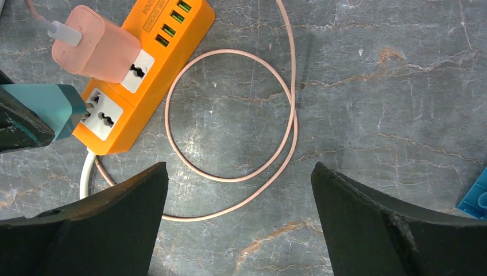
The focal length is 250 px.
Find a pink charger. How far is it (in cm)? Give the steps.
Location: (100, 58)
Opposite edges: (79, 74), (111, 22)
Span in the image = √((111 - 79)² + (74 - 22)²) = 61 px
True span ≈ 4.1 cm
Distance from the camera = focal length × true span / span in the image = 250 × 4.1 / 61 = 16.8 cm
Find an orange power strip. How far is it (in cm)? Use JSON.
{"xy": [169, 23], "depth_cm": 19.1}
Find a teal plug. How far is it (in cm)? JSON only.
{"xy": [54, 100], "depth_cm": 16.9}
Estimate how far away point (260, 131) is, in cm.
21.7
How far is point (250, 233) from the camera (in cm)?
22.6
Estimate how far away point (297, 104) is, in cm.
21.0
